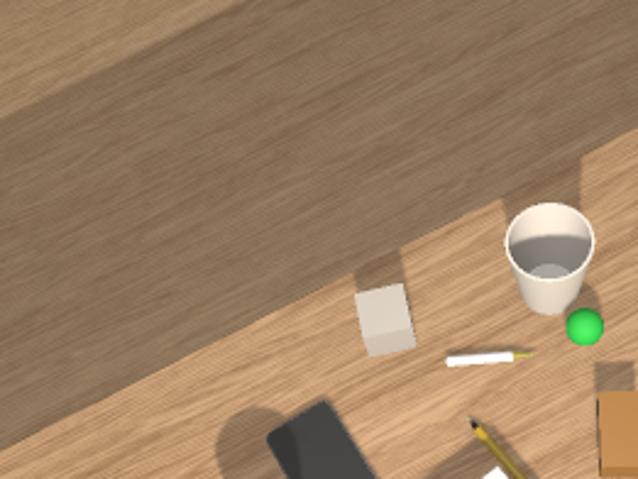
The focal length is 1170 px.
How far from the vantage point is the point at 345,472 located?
113.6 centimetres

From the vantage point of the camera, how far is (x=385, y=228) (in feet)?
7.11

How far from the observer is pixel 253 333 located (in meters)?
1.24

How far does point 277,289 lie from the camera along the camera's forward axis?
214.8 cm

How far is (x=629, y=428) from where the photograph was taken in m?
1.08

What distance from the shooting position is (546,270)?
1205 millimetres

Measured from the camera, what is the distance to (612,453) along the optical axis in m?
1.07

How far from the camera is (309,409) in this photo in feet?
3.85

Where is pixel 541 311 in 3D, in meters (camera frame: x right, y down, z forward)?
(0.227, 0.073, 1.180)

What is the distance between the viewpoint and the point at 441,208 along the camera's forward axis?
85.27 inches
